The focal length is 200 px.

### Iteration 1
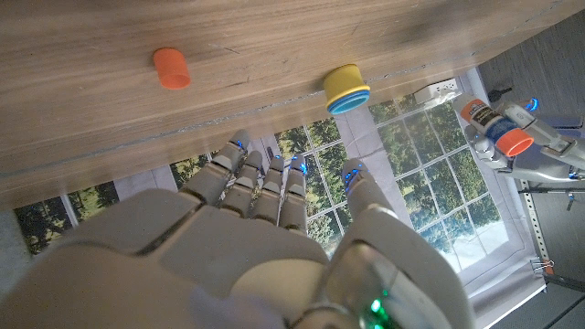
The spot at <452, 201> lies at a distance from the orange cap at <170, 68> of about 0.97 m.
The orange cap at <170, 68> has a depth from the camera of 0.19 m.

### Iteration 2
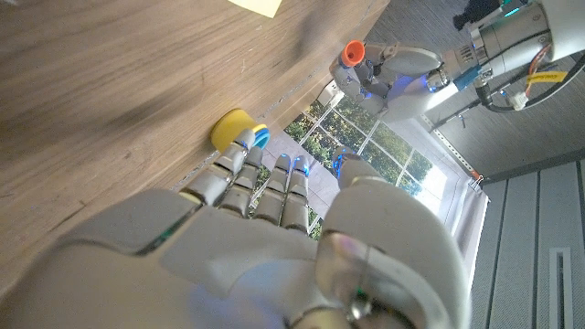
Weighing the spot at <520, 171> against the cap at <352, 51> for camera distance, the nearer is the cap at <352, 51>.
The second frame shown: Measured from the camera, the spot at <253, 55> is 0.24 m away.
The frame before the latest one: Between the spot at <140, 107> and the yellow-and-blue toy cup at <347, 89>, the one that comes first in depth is the spot at <140, 107>.
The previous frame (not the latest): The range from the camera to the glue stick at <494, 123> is 0.25 m.
